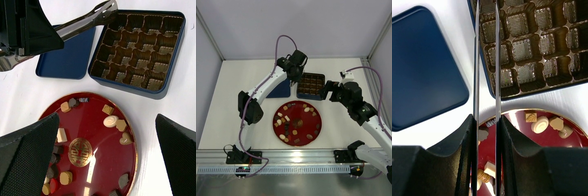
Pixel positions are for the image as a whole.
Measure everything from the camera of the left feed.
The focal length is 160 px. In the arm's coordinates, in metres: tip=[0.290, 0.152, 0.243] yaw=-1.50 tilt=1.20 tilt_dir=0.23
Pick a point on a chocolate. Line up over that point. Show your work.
Chocolate: at (111, 121)
Going straight down, the gripper lands at: (148, 134)
Error right in the image: about -0.082 m
Error up in the image: about 0.031 m
Image right, in the arm's axes = (cos(yaw), sin(yaw)) = (cos(-1.50), sin(-1.50)) = (0.071, -0.997)
Image up, in the arm's axes = (-sin(yaw), cos(yaw)) = (0.997, 0.071)
Move = error right * image right + error up * image up = -0.082 * (0.071, -0.997) + 0.031 * (0.997, 0.071) = (0.025, 0.084) m
Goal = tip + move = (0.290, 0.152) + (0.025, 0.084) = (0.315, 0.236) m
Length of the move = sqrt(0.025^2 + 0.084^2) = 0.088 m
Lined up before moving (within 0.02 m)? 0.088 >= 0.02, so no
